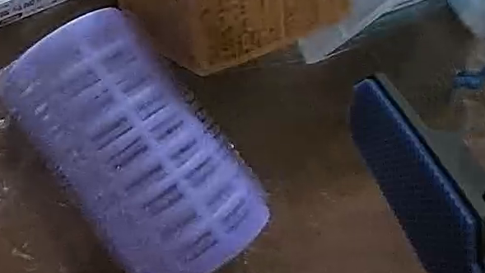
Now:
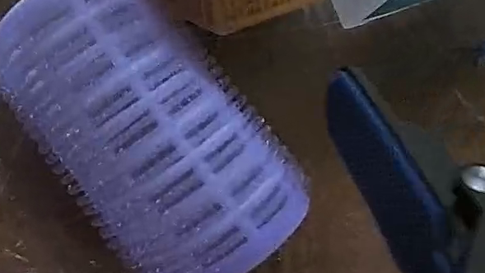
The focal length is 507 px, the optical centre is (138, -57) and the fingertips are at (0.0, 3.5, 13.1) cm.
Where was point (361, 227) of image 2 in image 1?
[318, 235]
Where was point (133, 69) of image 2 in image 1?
[129, 103]
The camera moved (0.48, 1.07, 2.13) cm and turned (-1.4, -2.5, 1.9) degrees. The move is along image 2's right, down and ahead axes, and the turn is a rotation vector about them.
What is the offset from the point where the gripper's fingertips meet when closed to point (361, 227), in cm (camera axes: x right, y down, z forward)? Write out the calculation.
Match in image 1: (318, 235)
Lens distortion: too large to triangulate
Depth by eye ≈ 11.4 cm
Right of the camera ≈ 6.1 cm
Down from the camera ≈ 7.8 cm
From the fingertips = (right, down, depth) - fingertips = (6.1, 7.8, 11.4) - (0.0, 3.5, 13.1) = (6.1, 4.3, -1.7) cm
Is that point where the fingertips would close? no
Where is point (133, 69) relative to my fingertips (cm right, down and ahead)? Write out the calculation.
Match in image 1: (129, 103)
Lens distortion: small
Without the rotation = (129, 103) rotated by (1.4, 2.5, -1.9) degrees = (156, 89)
Parallax in x = 156 - 133 = 23 px
Pixels from centre = 156 - 138 = 18 px
Depth = (focal length * move right - pixels from centre * move ahead) / parallax = (507 * 0.48 - 18 * 2.13) / 23 = (243.36 - 38.34) / 23 = 205.02 / 23 = 8.9 cm
Right of the camera = (x - centre x) * depth / focal length = (133 - 138) * 8.9 / 507 = -0.1 cm
Down from the camera = (y - centre y) * depth / focal length = (69 - (-57)) * 8.9 / 507 = 2.2 cm
From the fingertips = (right, down, depth) - fingertips = (-0.1, 2.2, 8.9) - (0.0, 3.5, 13.1) = (-0.1, -1.3, -4.2) cm
Is that point where the fingertips would close? no
